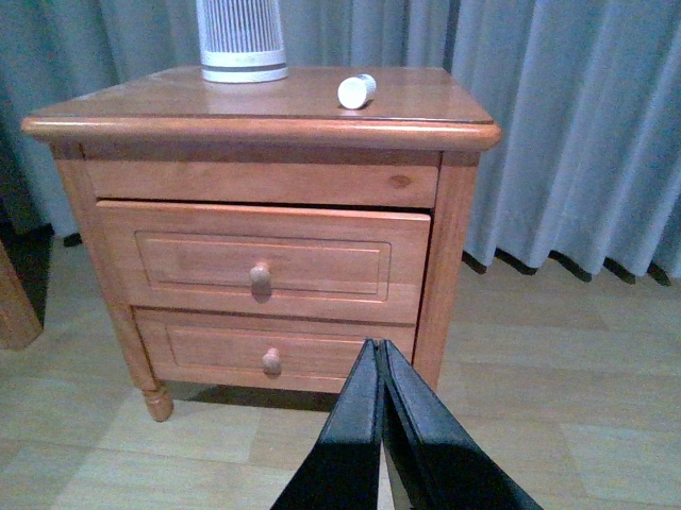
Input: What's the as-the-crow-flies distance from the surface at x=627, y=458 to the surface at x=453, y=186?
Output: About 0.548 metres.
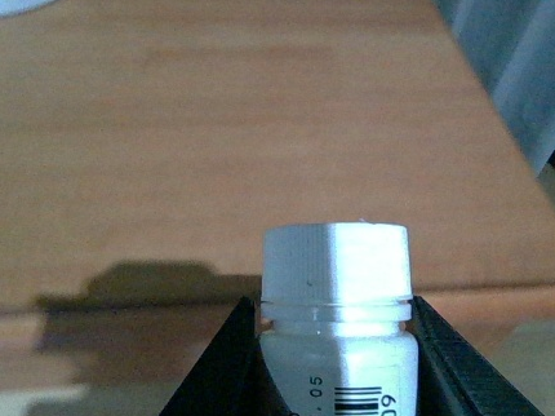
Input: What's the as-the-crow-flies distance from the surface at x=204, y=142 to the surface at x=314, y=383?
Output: About 0.190 metres.
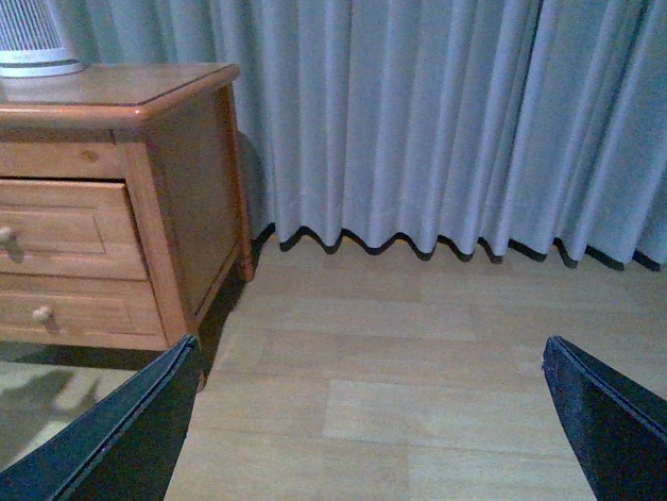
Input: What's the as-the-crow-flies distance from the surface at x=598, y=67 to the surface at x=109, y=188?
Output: About 0.930 metres.
